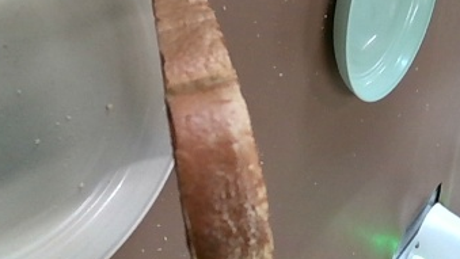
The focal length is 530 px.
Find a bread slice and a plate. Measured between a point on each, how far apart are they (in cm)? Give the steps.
Bread slice: pixel (220, 181), depth ≈ 10.6 cm
Plate: pixel (3, 144), depth ≈ 23.8 cm
Difference across the image ≈ 11.2 cm
Depth difference = 23.8 - 10.6 = 13.2 cm
Total distance = √(difference across the image² + depth difference²) = √(11.2² + 13.2²) = 17.3 cm
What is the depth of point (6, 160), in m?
0.24
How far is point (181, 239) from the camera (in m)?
0.38
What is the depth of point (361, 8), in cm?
49.3
